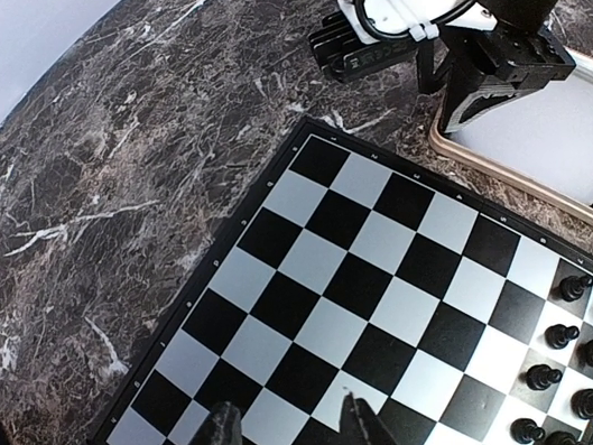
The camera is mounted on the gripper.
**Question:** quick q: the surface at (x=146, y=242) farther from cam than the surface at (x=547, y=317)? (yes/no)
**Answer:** Yes.

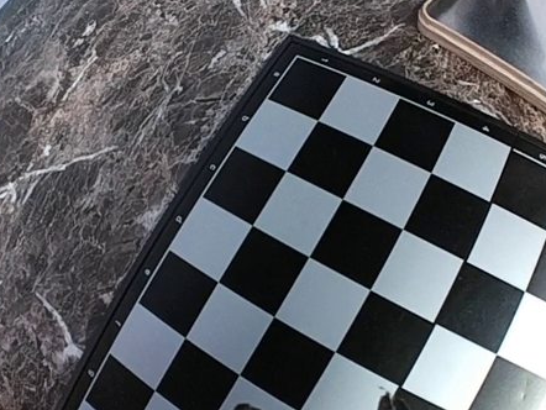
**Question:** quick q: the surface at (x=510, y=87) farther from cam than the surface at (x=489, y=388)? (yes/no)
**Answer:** Yes.

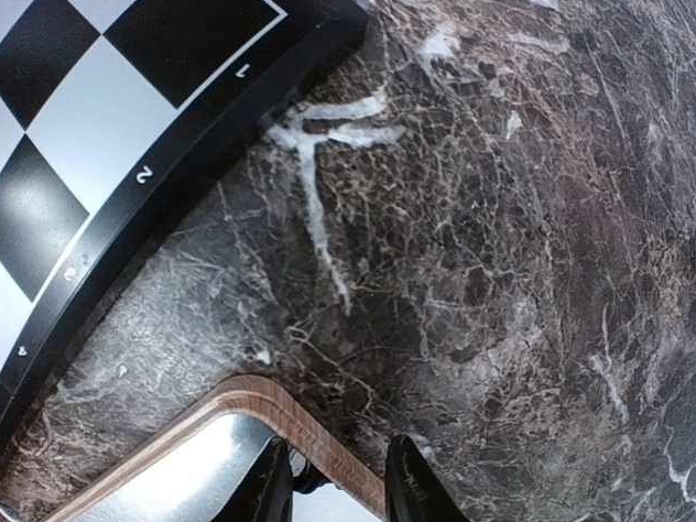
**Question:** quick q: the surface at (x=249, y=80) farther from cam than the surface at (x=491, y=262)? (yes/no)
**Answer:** No.

